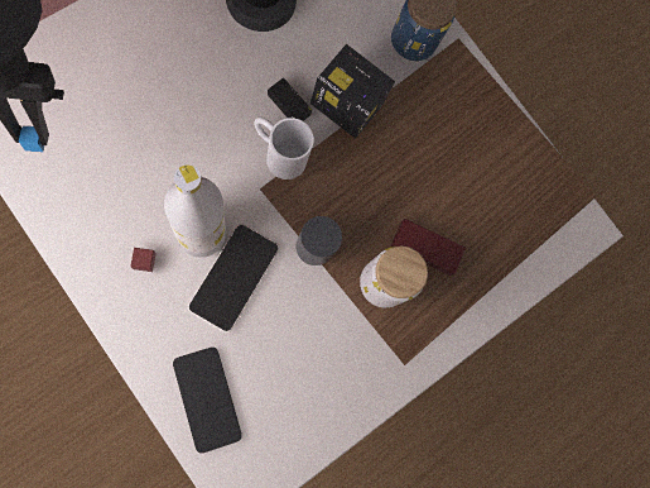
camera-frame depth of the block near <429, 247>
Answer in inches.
41.1 inches

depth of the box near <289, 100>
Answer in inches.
41.9 inches

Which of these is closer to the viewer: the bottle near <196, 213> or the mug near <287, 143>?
the bottle

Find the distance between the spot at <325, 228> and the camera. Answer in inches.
38.3 inches

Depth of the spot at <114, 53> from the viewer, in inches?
42.0 inches

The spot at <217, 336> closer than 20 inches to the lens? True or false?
false

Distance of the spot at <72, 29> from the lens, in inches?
41.9 inches

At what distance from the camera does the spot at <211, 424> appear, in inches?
38.1 inches

